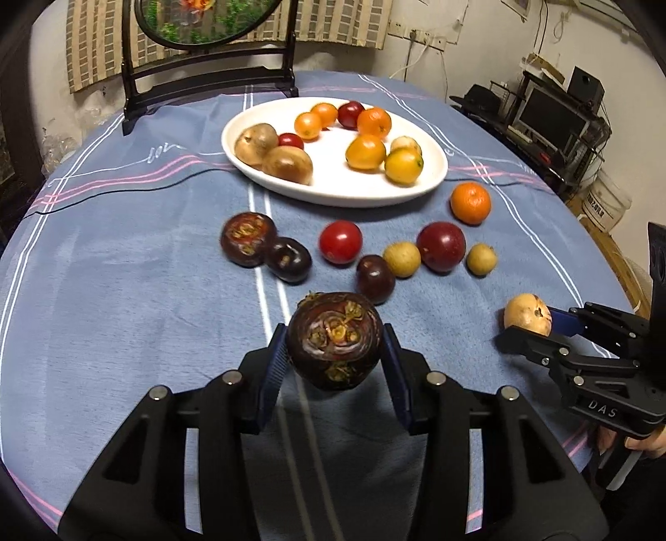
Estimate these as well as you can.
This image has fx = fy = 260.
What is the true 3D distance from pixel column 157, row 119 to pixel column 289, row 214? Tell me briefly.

Somewhere around 38.7 centimetres.

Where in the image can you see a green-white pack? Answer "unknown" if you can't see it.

unknown

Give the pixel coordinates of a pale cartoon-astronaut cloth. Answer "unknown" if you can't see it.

unknown

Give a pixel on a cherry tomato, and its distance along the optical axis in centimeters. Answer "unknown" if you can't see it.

column 340, row 241, 17.0 centimetres

